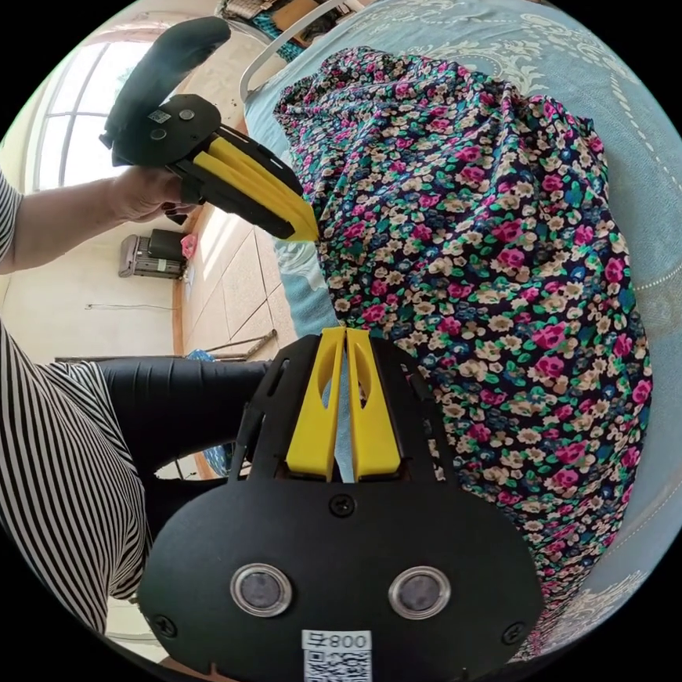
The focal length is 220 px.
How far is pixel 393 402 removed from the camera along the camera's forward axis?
3.06 inches

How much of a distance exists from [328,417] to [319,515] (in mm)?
34

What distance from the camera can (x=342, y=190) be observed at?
0.554 ft

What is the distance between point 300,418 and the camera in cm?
7.3

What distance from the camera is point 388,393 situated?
0.08 meters

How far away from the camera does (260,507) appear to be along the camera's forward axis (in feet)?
0.14

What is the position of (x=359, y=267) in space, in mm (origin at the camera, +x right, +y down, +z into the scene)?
(14, -59, 170)

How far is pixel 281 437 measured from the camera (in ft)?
0.22

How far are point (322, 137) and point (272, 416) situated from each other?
11.18 inches

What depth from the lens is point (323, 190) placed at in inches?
7.19

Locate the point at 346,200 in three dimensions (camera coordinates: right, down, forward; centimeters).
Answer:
(0.4, -12.1, 16.8)

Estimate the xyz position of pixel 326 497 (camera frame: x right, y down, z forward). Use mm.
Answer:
(-4, 38, 46)

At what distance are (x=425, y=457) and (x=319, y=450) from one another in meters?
0.03

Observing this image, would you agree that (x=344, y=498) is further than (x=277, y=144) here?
No

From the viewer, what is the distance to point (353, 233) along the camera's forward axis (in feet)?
0.55

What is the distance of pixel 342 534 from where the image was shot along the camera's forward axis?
0.04 m

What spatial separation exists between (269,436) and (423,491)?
0.05 metres

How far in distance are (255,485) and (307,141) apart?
327 millimetres

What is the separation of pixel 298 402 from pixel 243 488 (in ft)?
0.12

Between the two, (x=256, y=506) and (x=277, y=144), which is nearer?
(x=256, y=506)

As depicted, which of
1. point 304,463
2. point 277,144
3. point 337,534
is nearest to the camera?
point 337,534

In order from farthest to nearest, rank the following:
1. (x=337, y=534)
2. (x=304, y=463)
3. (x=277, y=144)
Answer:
(x=277, y=144) > (x=304, y=463) > (x=337, y=534)
